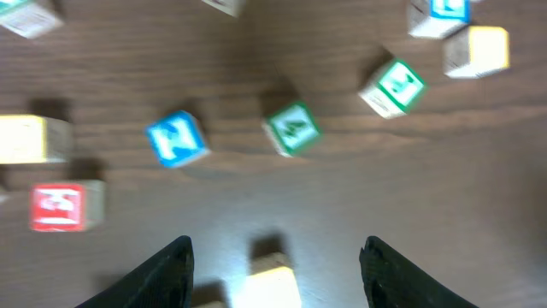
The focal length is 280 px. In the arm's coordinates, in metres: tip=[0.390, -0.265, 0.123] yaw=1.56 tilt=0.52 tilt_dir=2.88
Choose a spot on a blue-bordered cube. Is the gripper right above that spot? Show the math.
Blue-bordered cube: at (175, 136)
Going straight down, the gripper lands at: (251, 203)
Offset right in the picture ~ -0.054 m
Offset up in the picture ~ 0.049 m
Picture right, in the arm's axes = (cos(yaw), sin(yaw)) = (cos(1.56), sin(1.56)) = (0.011, 1.000)
Picture up, in the arm's axes = (-sin(yaw), cos(yaw)) = (-1.000, 0.011)
Move = offset right * picture right + offset up * picture up = -0.054 * (0.011, 1.000) + 0.049 * (-1.000, 0.011) = (-0.050, -0.053) m
Goal = tip + move = (0.390, -0.265) + (-0.050, -0.053) = (0.340, -0.318) m
Length of the move = sqrt((-0.050)**2 + (-0.053)**2) = 0.073 m
Lined up (within 0.02 m)? 0.073 >= 0.02, so no
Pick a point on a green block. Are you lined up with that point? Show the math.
Green block: at (291, 127)
Going straight down, the gripper lands at: (251, 203)
Offset right in the picture ~ 0.026 m
Offset up in the picture ~ 0.057 m
Picture right, in the arm's axes = (cos(yaw), sin(yaw)) = (cos(1.56), sin(1.56)) = (0.011, 1.000)
Picture up, in the arm's axes = (-sin(yaw), cos(yaw)) = (-1.000, 0.011)
Move = offset right * picture right + offset up * picture up = 0.026 * (0.011, 1.000) + 0.057 * (-1.000, 0.011) = (-0.057, 0.027) m
Goal = tip + move = (0.390, -0.265) + (-0.057, 0.027) = (0.333, -0.238) m
Length of the move = sqrt((-0.057)**2 + 0.027**2) = 0.063 m
Lined up (within 0.02 m)? 0.063 >= 0.02, so no
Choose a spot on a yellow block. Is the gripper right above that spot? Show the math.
Yellow block: at (23, 131)
Going straight down, the gripper lands at: (251, 203)
Offset right in the picture ~ -0.149 m
Offset up in the picture ~ 0.050 m
Picture right, in the arm's axes = (cos(yaw), sin(yaw)) = (cos(1.56), sin(1.56)) = (0.011, 1.000)
Picture up, in the arm's axes = (-sin(yaw), cos(yaw)) = (-1.000, 0.011)
Move = offset right * picture right + offset up * picture up = -0.149 * (0.011, 1.000) + 0.050 * (-1.000, 0.011) = (-0.052, -0.148) m
Goal = tip + move = (0.390, -0.265) + (-0.052, -0.148) = (0.338, -0.413) m
Length of the move = sqrt((-0.052)**2 + (-0.148)**2) = 0.157 m
Lined up (within 0.02 m)? 0.157 >= 0.02, so no
